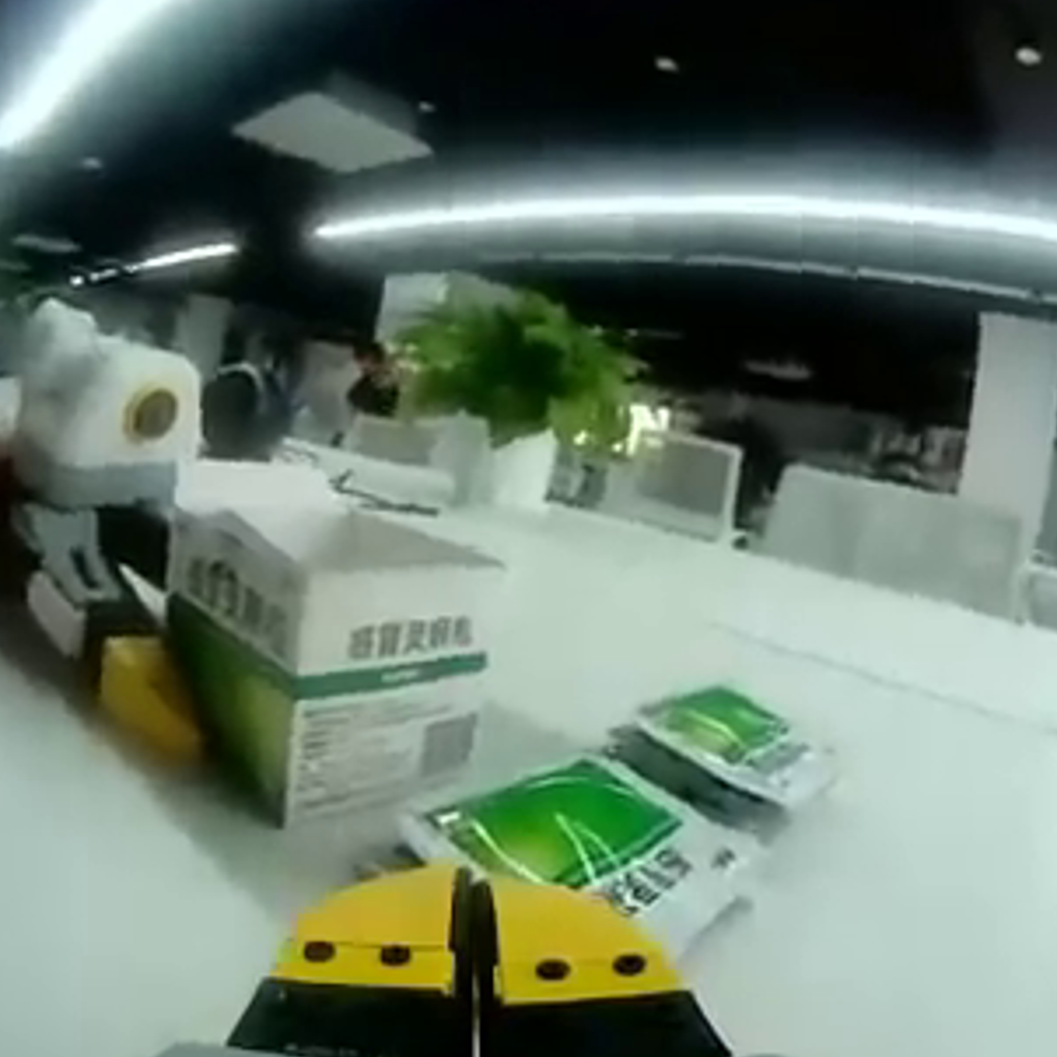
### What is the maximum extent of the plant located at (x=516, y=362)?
About 12.7 in.

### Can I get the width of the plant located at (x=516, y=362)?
About 8.0 in.

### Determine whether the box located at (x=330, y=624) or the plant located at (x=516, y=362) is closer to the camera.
The box.

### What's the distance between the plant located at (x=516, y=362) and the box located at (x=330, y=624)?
About 31.7 in.

